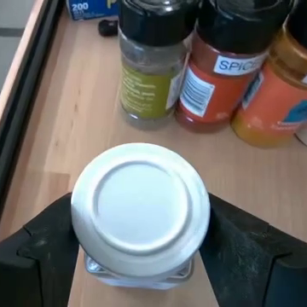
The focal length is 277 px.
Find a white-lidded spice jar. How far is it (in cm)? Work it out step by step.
Pixel: (139, 210)
Opposite edges: (71, 211), (209, 219)
Apparent span = sqrt((209 - 71)**2 + (219 - 211)**2) = 138 px
Physical span ~ 4.2 cm
Depth = focal length * physical span / apparent span = 277 * 4.2 / 138 = 8.4 cm
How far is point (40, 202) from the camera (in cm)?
24.6
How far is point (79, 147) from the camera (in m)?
0.270
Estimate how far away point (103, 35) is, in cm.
34.1
